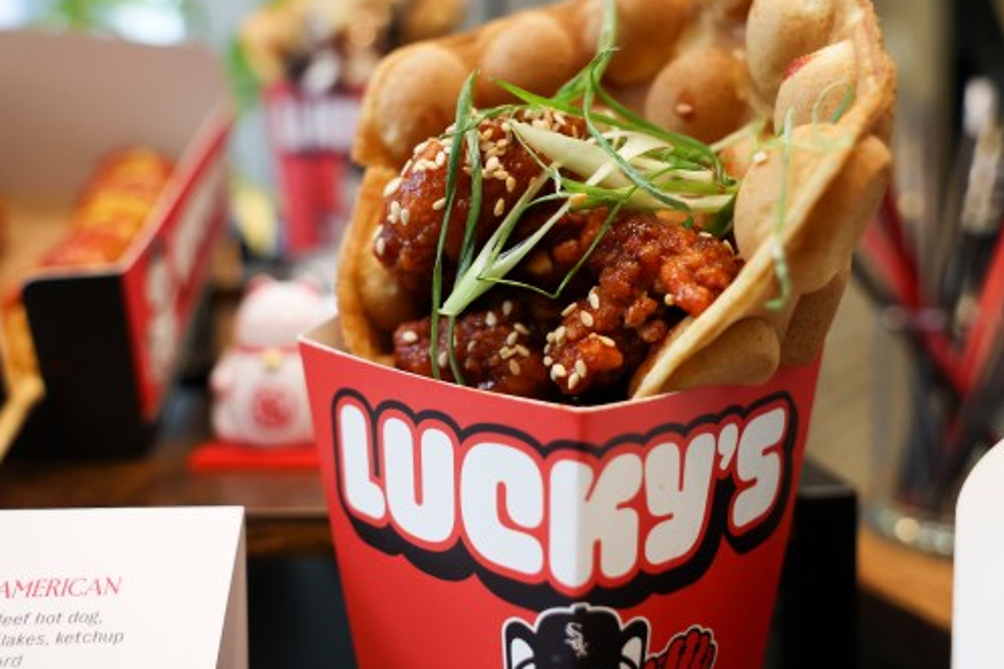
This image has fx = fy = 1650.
Which is the far one, the white mascot figurine or the red food container located at (311, 160)? Answer: the red food container
Compute the norm of the vector from the white mascot figurine located at (267, 365) to the red food container located at (311, 160). Answer: 16.0 inches
